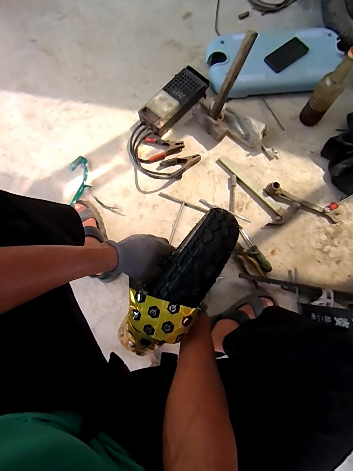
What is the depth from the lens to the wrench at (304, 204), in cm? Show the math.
Edge pixels: (263, 190), (337, 221)
Actual span across the view ≈ 27.6 cm
Span in the image = √((337 − 263)² + (221 − 190)²) = 80 px
Focal length ≈ 240 px
Depth = focal length × actual span / span in the image = 240 × 27.6 / 80 = 82.8 cm
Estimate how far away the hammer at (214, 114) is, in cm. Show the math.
Edge pixels: (257, 32), (197, 122)
Actual span across the view ≈ 35.1 cm
Span in the image = √((257 − 197)² + (122 − 32)²) = 108 px
Depth = focal length × actual span / span in the image = 240 × 35.1 / 108 = 78.0 cm
